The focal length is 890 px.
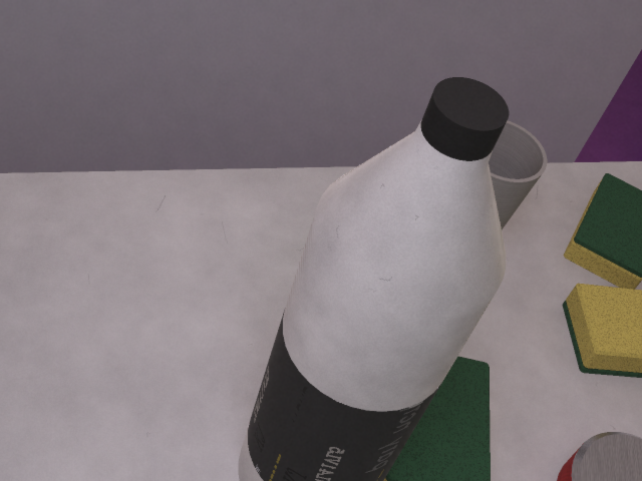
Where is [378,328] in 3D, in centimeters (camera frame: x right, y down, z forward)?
(2.4, 3.7, 37.6)

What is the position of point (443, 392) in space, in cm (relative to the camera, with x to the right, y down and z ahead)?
(8.1, 10.0, 58.6)

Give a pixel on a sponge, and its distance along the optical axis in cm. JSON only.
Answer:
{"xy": [637, 334], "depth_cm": 66.4}

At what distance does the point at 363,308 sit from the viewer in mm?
372

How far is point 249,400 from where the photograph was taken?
592 millimetres

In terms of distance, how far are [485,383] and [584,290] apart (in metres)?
0.137

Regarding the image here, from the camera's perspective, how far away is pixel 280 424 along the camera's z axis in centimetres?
46.8

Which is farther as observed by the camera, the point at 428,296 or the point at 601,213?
the point at 601,213

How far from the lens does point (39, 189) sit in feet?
2.194

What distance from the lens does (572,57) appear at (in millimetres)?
1228

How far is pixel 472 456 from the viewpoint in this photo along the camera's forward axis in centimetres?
55.9

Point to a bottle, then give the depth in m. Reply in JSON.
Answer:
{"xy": [383, 298], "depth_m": 0.365}

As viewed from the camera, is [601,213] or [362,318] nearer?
[362,318]

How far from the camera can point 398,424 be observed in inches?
17.41

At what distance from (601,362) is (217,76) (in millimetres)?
635

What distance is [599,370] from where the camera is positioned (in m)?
0.664

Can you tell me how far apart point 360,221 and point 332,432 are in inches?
5.11

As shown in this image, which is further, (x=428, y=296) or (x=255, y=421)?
(x=255, y=421)

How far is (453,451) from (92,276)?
27.5 cm
